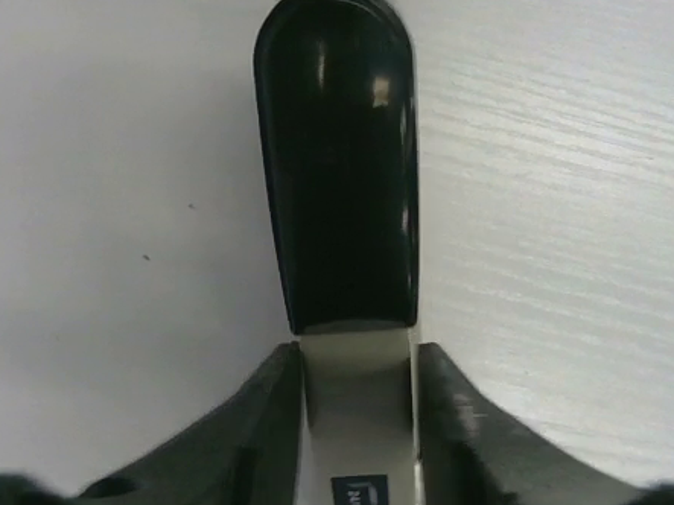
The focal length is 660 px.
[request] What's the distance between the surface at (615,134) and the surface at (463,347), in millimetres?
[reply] 77 mm.
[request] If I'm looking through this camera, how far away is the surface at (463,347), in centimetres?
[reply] 19.4 cm.
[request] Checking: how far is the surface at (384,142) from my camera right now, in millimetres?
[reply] 113 mm.
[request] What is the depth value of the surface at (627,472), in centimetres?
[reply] 19.3 cm.
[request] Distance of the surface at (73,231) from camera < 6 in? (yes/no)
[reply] No.
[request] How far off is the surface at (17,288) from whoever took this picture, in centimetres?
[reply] 20.2 cm.
